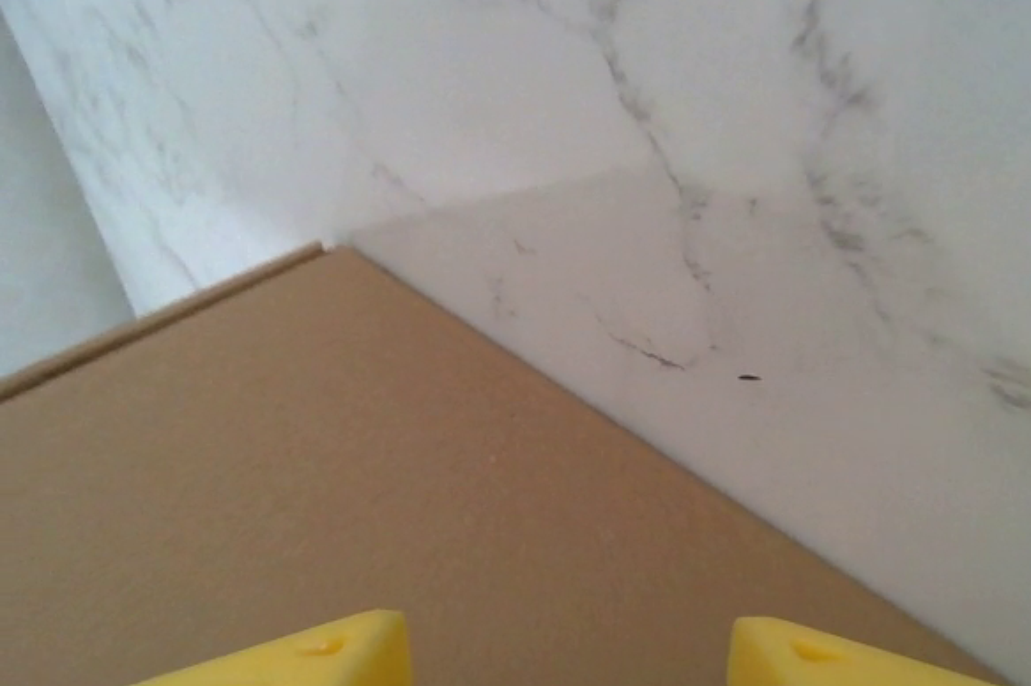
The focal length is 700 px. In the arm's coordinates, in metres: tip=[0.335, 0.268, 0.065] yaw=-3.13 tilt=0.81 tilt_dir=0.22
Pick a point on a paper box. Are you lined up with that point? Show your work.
Paper box: pixel (356, 515)
Where the gripper would land if lowered straight down: (788, 465)
Gap right in the picture ≈ -0.063 m
Gap up in the picture ≈ -0.019 m
Picture right, in the arm's axes = (cos(yaw), sin(yaw)) = (cos(-3.13), sin(-3.13)) = (-1.000, -0.012)
Picture up, in the arm's axes = (-sin(yaw), cos(yaw)) = (0.012, -1.000)
Move = gap right * picture right + gap up * picture up = -0.063 * (-1.000, -0.012) + (-0.019) * (0.012, -1.000) = (0.063, 0.020) m
New position = tip + move = (0.335, 0.268) + (0.063, 0.020) = (0.398, 0.288) m
Distance to move = sqrt(0.063^2 + 0.020^2) = 0.066 m
Lined up (within 0.02 m)? 0.066 >= 0.02, so no
